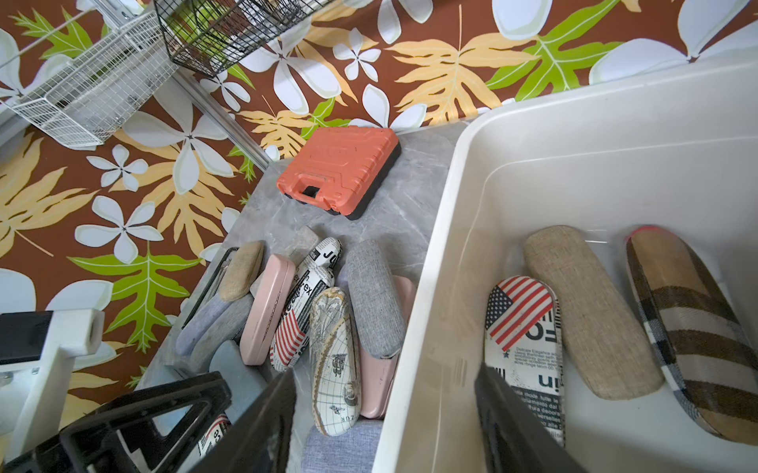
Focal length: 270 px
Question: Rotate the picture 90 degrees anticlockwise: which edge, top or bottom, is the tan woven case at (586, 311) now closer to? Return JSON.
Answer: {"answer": "top"}

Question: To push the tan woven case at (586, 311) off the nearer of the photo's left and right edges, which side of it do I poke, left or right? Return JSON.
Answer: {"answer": "left"}

